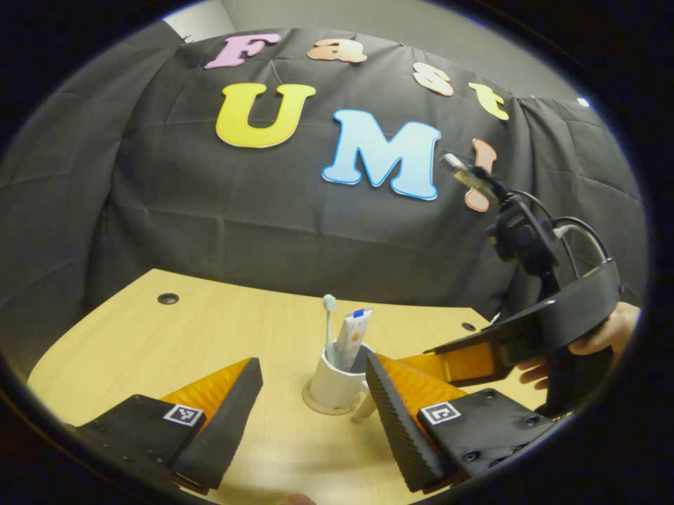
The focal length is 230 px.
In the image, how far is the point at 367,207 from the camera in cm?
77.2

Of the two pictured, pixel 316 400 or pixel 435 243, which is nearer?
pixel 316 400

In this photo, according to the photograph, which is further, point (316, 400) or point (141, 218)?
point (141, 218)

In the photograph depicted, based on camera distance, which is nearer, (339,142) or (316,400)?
(316,400)

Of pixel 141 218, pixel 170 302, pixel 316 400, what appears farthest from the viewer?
pixel 141 218

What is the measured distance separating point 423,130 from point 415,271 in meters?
0.637

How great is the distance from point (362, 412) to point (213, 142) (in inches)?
37.39

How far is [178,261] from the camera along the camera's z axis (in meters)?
0.716

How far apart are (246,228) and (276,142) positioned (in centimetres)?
36.2

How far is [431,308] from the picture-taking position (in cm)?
82.6

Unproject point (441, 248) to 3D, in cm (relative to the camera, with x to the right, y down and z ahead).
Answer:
(42.3, -2.0, 84.1)

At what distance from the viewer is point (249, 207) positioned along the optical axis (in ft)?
2.350

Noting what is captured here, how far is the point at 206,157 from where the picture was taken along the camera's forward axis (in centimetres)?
63.8

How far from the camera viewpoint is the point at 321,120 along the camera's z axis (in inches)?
26.60

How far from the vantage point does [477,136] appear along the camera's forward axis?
73.3 cm

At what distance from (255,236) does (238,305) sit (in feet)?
0.951

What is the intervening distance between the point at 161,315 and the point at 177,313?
4.5 cm

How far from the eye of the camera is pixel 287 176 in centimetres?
71.2

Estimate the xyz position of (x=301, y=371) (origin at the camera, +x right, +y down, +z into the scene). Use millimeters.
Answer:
(-64, 265, 381)

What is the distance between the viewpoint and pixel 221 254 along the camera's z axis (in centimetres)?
73.9

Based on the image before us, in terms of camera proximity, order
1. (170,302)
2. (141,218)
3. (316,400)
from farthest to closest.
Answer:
1. (141,218)
2. (170,302)
3. (316,400)

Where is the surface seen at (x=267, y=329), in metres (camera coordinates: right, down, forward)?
(-0.167, 0.213, 0.498)

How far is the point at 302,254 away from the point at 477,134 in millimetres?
987
